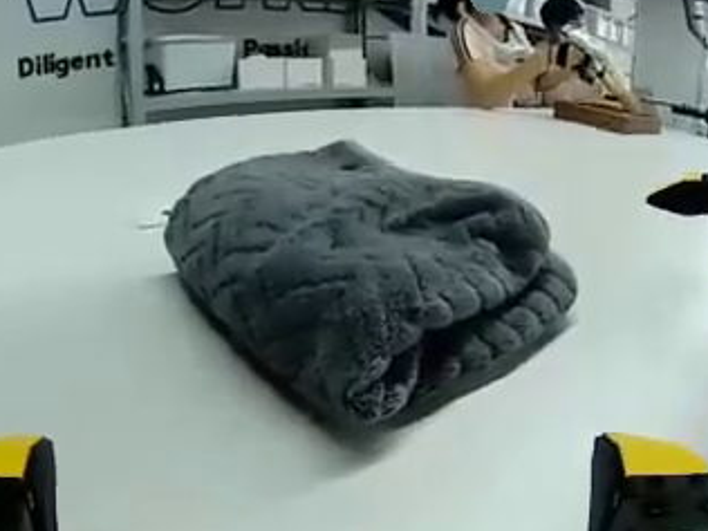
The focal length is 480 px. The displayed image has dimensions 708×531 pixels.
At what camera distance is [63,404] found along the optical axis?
0.563 ft

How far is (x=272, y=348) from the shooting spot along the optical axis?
0.187 metres

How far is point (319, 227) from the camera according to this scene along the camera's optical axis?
0.726 feet

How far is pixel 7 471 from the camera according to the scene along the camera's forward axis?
72mm

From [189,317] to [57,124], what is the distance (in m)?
2.492

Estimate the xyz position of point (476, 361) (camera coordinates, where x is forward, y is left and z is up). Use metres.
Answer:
(0.201, -0.054, -0.043)

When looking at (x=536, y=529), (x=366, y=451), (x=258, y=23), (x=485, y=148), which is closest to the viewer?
(x=536, y=529)

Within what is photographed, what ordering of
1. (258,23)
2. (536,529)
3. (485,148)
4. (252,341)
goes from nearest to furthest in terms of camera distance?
1. (536,529)
2. (252,341)
3. (485,148)
4. (258,23)

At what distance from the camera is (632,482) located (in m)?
0.070

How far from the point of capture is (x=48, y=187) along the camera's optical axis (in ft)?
1.531

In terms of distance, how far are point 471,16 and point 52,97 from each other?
2093 millimetres

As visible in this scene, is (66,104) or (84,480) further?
(66,104)

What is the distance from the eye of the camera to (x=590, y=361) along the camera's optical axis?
0.220 meters

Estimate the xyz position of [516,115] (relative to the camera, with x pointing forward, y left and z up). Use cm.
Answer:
(126.0, -47.4, 42.3)

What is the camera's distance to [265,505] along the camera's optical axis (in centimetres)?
14.2

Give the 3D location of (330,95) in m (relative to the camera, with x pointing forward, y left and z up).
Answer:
(2.398, 0.118, 0.901)

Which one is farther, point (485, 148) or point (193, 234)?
point (485, 148)

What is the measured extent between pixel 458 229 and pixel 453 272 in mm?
40

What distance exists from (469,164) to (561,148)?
0.952 feet

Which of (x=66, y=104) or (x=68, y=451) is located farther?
(x=66, y=104)

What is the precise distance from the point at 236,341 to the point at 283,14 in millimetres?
2852

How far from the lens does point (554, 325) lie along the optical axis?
253 millimetres

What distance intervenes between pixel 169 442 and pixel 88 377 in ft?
0.199
